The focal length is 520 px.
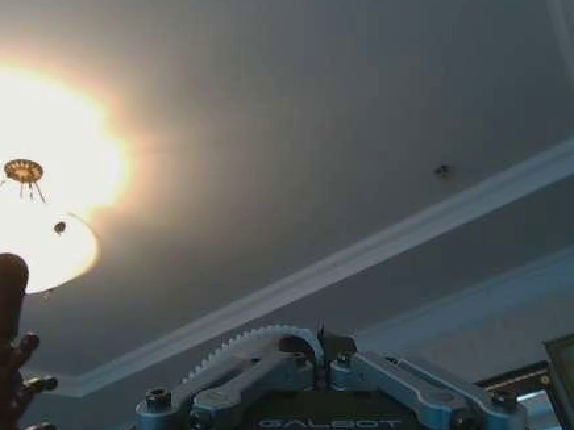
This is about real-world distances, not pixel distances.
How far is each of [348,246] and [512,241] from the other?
97.0 centimetres

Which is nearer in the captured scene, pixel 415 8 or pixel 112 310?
pixel 415 8

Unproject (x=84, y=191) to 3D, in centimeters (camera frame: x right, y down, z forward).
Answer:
(-86.1, -10.0, 219.8)

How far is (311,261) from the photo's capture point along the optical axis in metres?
3.037

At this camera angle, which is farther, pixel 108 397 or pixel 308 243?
pixel 108 397

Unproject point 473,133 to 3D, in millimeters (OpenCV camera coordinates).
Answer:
(837, -366, 2321)

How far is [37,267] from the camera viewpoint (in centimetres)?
181.6

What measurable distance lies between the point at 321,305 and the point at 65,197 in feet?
5.672

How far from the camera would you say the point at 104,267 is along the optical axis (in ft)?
8.917

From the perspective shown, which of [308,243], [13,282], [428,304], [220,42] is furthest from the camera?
[428,304]

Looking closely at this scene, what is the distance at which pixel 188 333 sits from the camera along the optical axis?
3470 mm

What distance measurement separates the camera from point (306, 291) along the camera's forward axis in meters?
3.095

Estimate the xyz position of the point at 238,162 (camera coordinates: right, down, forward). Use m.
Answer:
(-0.205, -0.224, 2.213)

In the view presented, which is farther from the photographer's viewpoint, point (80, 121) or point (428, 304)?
point (428, 304)

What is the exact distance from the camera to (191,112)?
1940mm

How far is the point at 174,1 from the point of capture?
1.567 metres

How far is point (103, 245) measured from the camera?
2531 millimetres

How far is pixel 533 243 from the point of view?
10.138ft

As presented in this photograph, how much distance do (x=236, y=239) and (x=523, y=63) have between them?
1562 mm

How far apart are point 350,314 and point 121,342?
1589 millimetres

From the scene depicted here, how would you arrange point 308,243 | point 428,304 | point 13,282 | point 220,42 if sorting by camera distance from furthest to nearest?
point 428,304
point 308,243
point 220,42
point 13,282

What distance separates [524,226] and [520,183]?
396 mm

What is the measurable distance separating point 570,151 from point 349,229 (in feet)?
3.792
